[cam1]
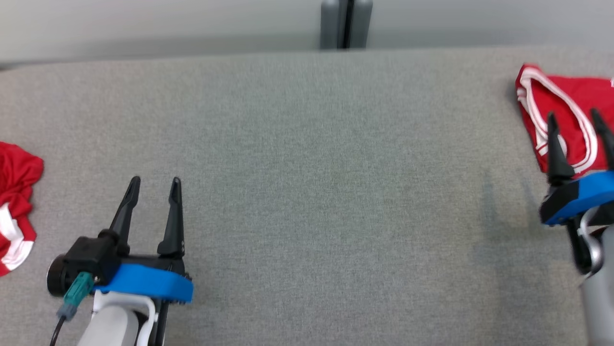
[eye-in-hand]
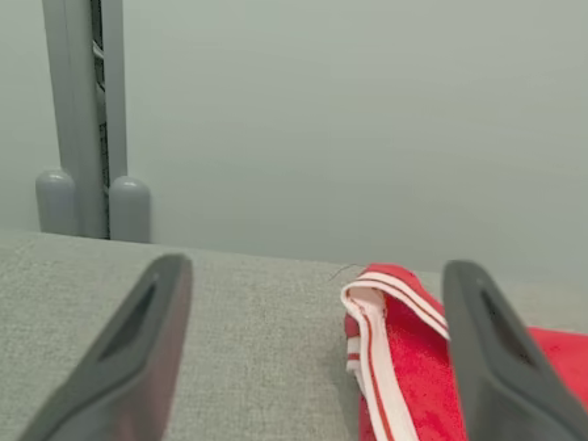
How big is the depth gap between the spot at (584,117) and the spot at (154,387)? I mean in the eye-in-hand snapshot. That's about 48.4 cm.
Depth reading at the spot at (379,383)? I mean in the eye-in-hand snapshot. Somewhere near 24.4 cm.
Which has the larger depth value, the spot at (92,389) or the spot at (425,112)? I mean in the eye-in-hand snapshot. It would be the spot at (425,112).
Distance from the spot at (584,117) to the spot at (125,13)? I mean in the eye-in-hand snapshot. Close to 41.1 cm.
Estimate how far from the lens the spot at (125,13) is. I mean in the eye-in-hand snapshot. It's about 54.7 cm away.
